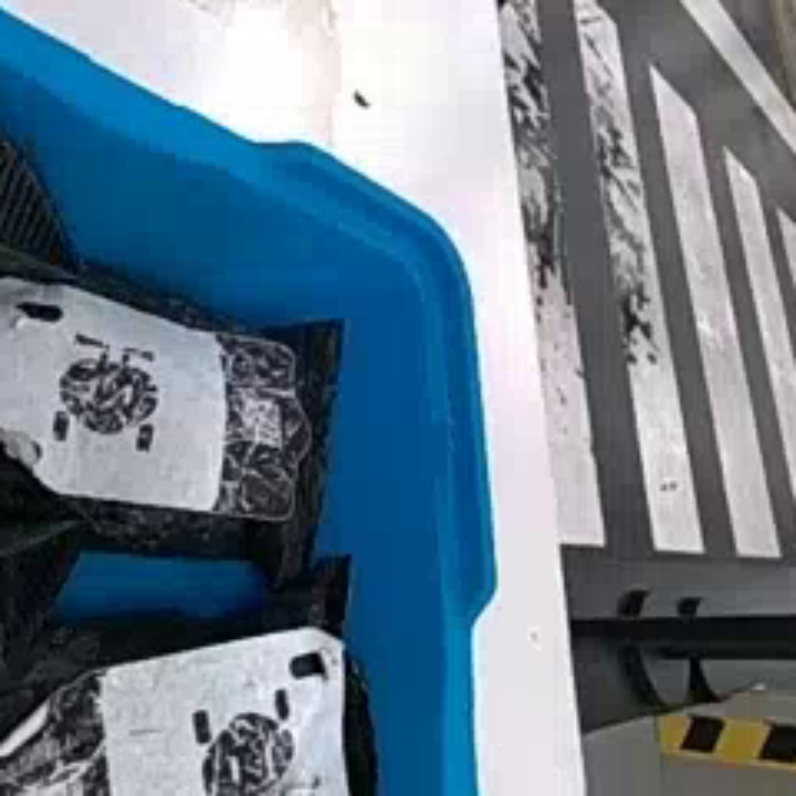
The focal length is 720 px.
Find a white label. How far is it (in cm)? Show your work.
Position in the image: (97, 379)
Edges: (87, 497), (115, 303)
Size in pixels = sqrt((115 - 87)^2 + (497 - 303)^2) = 196 px
Actual size: about 5.0 cm
Distance from the camera = focal length * actual size / size in pixels = 720 * 5.0 / 196 = 18.4 cm
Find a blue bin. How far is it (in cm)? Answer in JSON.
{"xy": [247, 223], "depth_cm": 20.4}
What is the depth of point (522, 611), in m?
0.34
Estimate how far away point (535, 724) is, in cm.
33.1
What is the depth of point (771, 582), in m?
2.87
